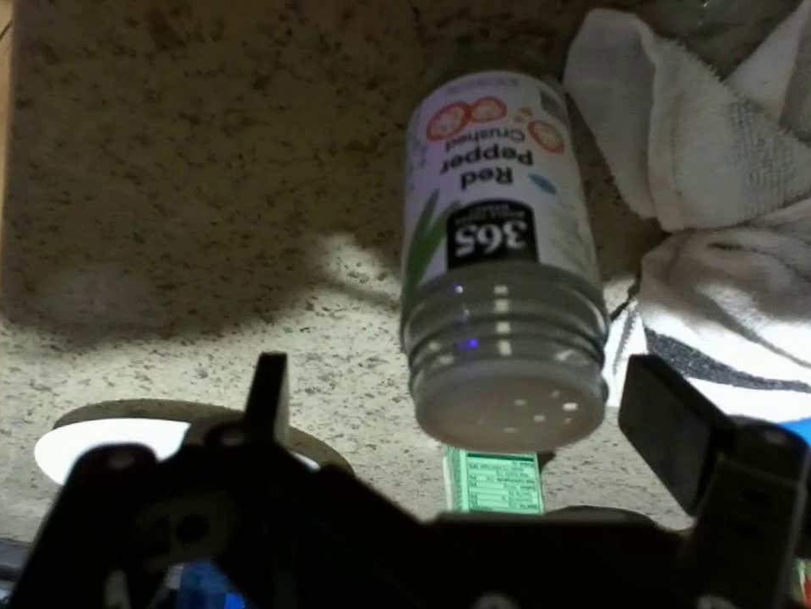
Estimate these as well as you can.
| width of the small bottle at [506, 322] | 43 mm. |
| the small bottle at [506, 322] distance from lens | 126 mm. |
